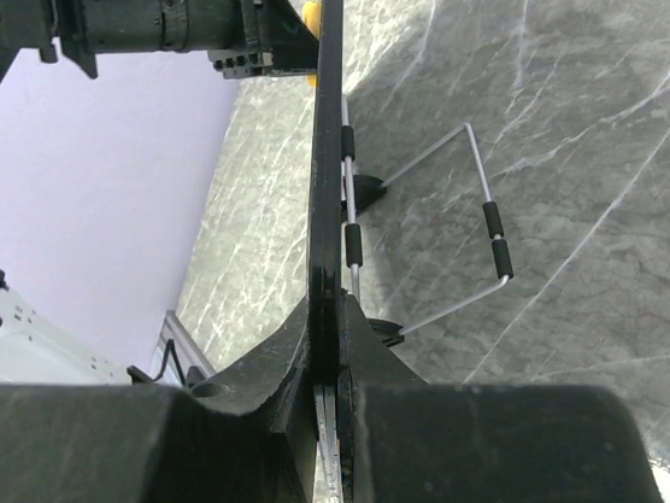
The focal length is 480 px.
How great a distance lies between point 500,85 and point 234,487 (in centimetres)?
37.8

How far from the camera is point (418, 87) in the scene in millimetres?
441

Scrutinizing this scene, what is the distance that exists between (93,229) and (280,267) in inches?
15.52

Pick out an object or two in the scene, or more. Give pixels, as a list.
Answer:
- bent wire stand (494, 221)

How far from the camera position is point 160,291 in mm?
879

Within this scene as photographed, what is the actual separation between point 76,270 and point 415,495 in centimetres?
88.1

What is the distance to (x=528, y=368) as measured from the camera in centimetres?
30.2

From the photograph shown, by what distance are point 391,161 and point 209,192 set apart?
51.3cm

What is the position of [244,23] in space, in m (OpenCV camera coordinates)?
(-0.066, -0.166, 0.343)

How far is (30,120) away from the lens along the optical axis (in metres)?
0.710

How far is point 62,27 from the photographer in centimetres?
29.8

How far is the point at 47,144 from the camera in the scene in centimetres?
72.9

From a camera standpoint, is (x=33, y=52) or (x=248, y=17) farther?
(x=33, y=52)

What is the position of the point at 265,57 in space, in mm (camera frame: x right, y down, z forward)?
(-53, -149, 363)

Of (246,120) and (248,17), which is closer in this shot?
(248,17)

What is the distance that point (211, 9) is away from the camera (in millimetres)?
337

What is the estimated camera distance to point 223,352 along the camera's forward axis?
67.8 cm

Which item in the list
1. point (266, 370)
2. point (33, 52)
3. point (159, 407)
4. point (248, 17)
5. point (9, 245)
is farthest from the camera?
point (9, 245)
